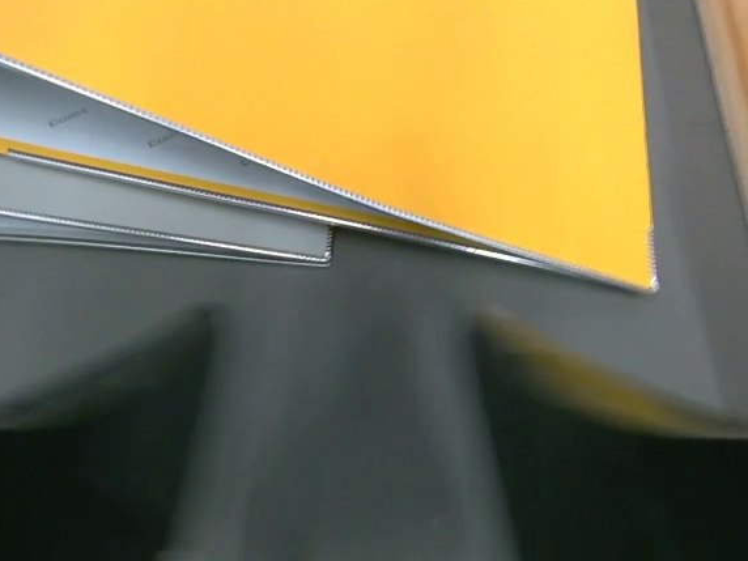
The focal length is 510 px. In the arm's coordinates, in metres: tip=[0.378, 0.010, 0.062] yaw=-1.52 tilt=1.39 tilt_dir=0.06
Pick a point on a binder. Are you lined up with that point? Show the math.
Binder: at (302, 50)
Going straight down, the gripper lands at: (351, 362)
Offset right in the image ≈ -0.011 m
Offset up in the image ≈ 0.094 m
Image right, in the arm's axes = (cos(yaw), sin(yaw)) = (cos(-1.52), sin(-1.52)) = (0.051, -0.999)
Image up, in the arm's axes = (-sin(yaw), cos(yaw)) = (0.999, 0.051)
Move = offset right · image right + offset up · image up = -0.011 · (0.051, -0.999) + 0.094 · (0.999, 0.051) = (0.093, 0.016) m
Goal = tip + move = (0.378, 0.010) + (0.093, 0.016) = (0.471, 0.026) m
Length of the move = √(0.093² + 0.016²) = 0.094 m
Lined up (within 0.02 m)? 0.094 ≥ 0.02, so no
